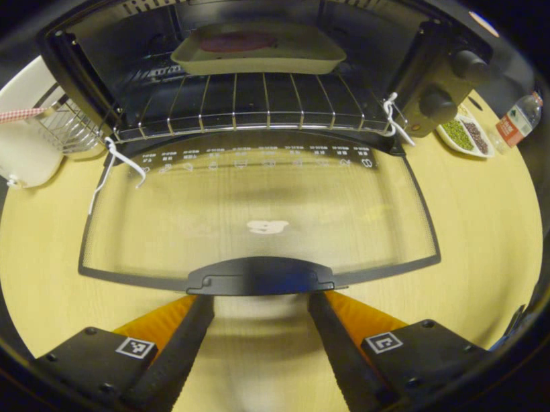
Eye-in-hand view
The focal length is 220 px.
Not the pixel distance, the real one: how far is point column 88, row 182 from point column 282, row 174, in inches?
9.0 in
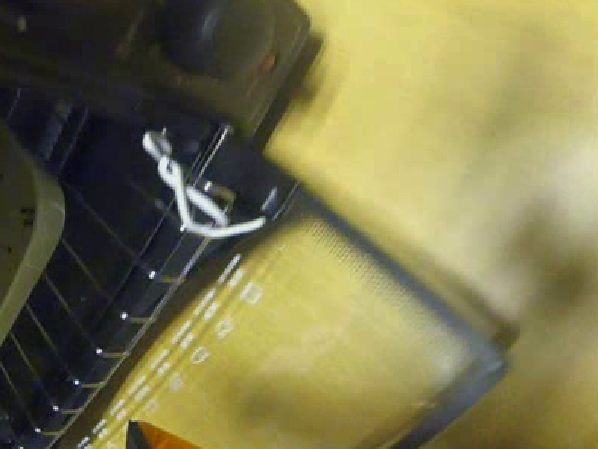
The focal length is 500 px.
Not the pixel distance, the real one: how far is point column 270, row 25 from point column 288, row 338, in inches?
5.6 in
